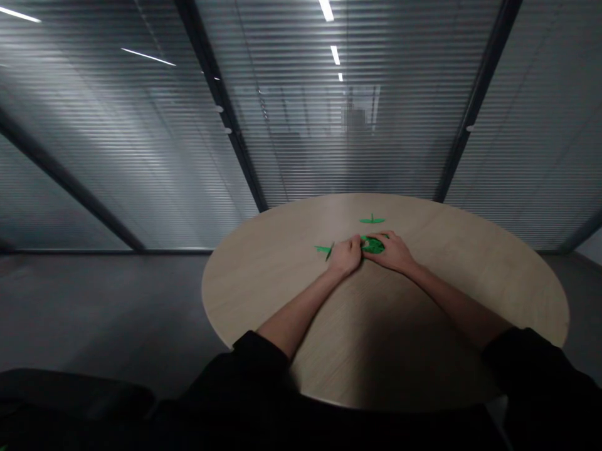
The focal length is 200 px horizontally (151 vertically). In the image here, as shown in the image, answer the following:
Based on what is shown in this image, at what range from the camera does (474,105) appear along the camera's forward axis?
0.710 metres

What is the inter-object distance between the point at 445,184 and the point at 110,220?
3.215 metres

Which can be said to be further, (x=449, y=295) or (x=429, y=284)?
(x=429, y=284)

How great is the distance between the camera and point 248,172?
1.179 m

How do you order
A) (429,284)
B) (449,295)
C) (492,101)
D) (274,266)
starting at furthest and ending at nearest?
(492,101), (274,266), (429,284), (449,295)

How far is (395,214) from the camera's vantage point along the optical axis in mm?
651

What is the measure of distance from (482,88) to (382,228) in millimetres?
926

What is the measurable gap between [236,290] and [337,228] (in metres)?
0.334

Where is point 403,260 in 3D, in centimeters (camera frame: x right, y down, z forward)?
(21.8, 9.8, 37.9)

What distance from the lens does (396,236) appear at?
0.450m

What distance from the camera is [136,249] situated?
6.525ft

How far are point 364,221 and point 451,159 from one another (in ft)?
2.566

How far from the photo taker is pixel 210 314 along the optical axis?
1.295 ft

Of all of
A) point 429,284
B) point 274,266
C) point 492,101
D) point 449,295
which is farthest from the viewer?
point 492,101

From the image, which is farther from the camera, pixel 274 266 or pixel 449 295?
pixel 274 266

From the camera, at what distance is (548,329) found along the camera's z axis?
0.238 meters

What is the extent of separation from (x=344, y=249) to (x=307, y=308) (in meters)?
0.161

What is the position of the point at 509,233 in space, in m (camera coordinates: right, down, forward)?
(0.619, 0.033, 0.461)

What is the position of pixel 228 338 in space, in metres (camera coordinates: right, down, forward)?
(-0.107, 0.234, 0.339)

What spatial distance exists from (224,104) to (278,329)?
1.187 metres

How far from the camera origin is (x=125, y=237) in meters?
2.211

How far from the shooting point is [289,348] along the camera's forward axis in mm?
281

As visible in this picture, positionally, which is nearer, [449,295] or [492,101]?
[449,295]
